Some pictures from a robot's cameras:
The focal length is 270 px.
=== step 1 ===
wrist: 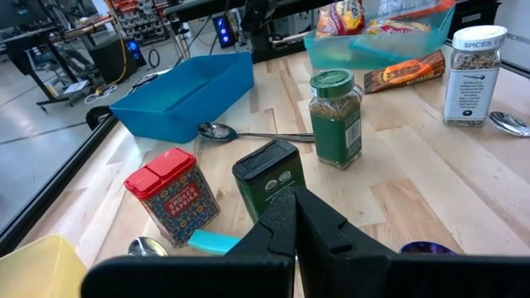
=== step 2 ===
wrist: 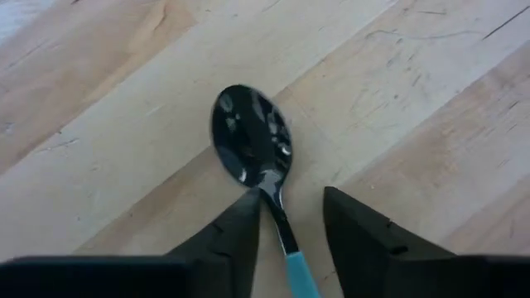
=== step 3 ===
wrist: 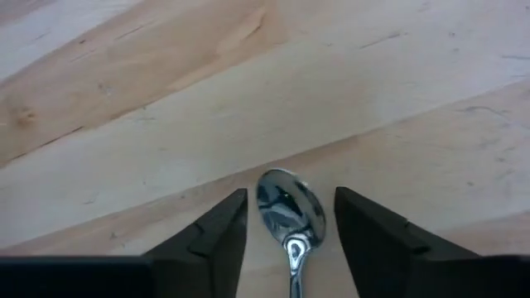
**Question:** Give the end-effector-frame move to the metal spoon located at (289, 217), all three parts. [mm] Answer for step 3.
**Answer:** 1 to the left, 6 down, 4 back

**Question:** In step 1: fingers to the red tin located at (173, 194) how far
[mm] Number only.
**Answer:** 181

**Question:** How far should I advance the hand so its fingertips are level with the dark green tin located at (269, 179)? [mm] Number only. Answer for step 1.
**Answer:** 112

